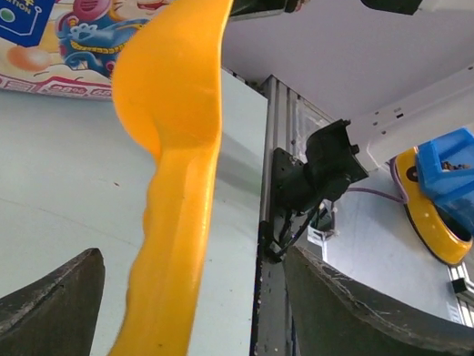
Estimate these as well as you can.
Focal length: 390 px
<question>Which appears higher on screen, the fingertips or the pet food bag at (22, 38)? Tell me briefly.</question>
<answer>The pet food bag at (22, 38) is higher in the picture.</answer>
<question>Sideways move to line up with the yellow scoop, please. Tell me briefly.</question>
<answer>Roughly 0.9 centimetres to the left.</answer>
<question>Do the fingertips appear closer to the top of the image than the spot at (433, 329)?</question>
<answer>Yes.</answer>
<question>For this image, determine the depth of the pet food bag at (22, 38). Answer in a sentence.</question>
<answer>It's roughly 34.1 centimetres from the lens.</answer>
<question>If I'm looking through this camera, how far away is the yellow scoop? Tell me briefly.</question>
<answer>Looks like 14.7 centimetres.</answer>
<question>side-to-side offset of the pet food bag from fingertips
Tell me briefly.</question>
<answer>Roughly 15.0 centimetres to the left.</answer>
